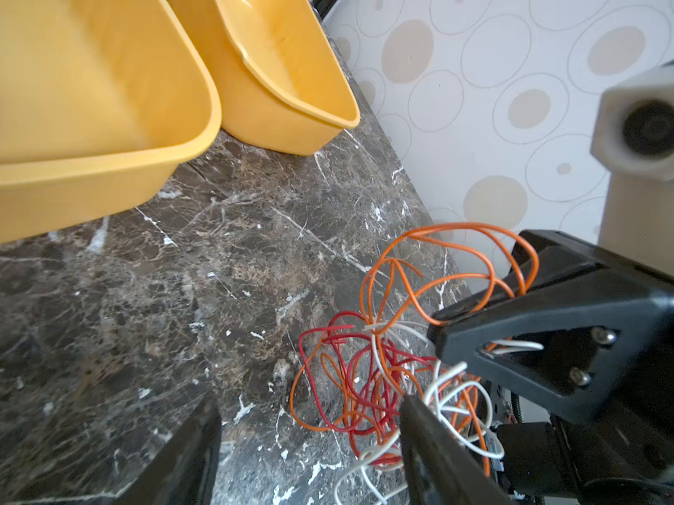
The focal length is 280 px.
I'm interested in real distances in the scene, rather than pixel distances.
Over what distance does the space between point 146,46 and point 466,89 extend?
1.840ft

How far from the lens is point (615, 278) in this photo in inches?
5.06

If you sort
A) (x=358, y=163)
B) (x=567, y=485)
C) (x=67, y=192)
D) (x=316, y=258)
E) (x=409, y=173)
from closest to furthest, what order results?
(x=67, y=192), (x=316, y=258), (x=567, y=485), (x=358, y=163), (x=409, y=173)

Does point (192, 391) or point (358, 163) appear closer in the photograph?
point (192, 391)

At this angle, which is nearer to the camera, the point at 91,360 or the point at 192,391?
the point at 91,360

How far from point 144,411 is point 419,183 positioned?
2.003 ft

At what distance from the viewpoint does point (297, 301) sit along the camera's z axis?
221mm

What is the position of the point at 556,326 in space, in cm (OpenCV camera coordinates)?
(8.8, 2.8, 12.5)

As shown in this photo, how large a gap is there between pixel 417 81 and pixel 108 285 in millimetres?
634

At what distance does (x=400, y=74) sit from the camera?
0.603 m

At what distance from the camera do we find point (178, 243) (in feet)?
0.545

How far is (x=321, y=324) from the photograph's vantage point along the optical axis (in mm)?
231

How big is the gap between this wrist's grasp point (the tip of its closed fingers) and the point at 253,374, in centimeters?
9.0

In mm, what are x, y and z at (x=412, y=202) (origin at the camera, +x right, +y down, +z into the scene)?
(132, -84, 524)

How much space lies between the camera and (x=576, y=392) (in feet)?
0.444

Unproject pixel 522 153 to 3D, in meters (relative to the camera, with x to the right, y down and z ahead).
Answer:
(0.326, -0.164, 0.539)

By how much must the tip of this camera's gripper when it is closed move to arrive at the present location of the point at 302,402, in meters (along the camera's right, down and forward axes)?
(-0.014, 0.044, 0.096)

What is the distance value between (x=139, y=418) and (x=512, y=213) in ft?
2.049

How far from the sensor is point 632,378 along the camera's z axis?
0.133 meters

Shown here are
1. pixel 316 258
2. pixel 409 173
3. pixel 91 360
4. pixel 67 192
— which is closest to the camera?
pixel 67 192

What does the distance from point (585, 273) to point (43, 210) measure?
0.736ft

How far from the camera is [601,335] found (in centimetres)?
12.7

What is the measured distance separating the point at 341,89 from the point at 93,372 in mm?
314

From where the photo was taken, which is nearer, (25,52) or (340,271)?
(25,52)

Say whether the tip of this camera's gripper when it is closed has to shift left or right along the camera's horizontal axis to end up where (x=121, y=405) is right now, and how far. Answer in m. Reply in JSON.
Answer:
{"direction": "left", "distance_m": 0.086}

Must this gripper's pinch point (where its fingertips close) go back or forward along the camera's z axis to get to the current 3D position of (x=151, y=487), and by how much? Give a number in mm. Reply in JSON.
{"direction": "back", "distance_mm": 37}

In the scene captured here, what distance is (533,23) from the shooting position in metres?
0.493
